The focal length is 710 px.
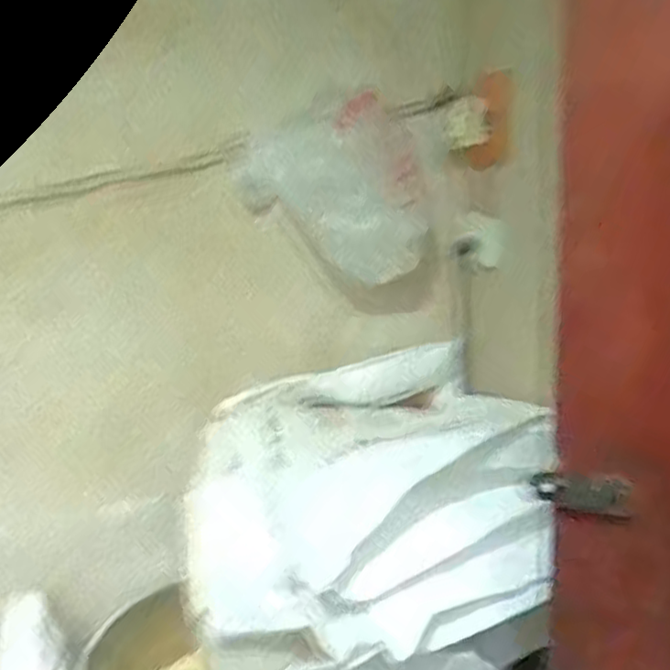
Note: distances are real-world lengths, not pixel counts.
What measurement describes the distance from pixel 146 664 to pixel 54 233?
94.1 centimetres

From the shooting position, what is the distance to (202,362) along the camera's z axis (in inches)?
55.82

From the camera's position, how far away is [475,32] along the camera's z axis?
1.06 m

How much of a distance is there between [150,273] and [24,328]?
0.25 meters

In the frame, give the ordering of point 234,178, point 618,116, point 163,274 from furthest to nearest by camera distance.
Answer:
point 163,274, point 234,178, point 618,116

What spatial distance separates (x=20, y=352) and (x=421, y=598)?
33.22 inches

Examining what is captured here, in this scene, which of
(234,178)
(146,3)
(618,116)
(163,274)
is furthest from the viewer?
(163,274)

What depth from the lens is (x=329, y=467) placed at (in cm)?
107.4

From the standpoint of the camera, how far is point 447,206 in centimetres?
136.8

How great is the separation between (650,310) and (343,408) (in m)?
0.86

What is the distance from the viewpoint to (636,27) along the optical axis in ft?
1.29

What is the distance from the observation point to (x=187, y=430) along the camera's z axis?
55.59 inches

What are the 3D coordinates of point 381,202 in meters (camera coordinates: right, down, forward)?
(0.076, -0.217, 1.157)

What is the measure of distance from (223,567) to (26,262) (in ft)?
2.14

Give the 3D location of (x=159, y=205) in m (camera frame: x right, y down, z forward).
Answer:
(-0.306, -0.226, 1.233)

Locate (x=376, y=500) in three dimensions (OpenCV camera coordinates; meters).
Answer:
(0.063, 0.249, 1.064)

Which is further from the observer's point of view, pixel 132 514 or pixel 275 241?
pixel 132 514

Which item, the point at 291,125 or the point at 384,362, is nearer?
the point at 291,125

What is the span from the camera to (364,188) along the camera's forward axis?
1141mm

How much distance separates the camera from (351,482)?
106.6cm

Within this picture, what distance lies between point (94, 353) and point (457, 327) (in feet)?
2.35

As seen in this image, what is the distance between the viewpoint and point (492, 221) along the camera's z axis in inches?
48.41

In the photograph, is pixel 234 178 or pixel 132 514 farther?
pixel 132 514
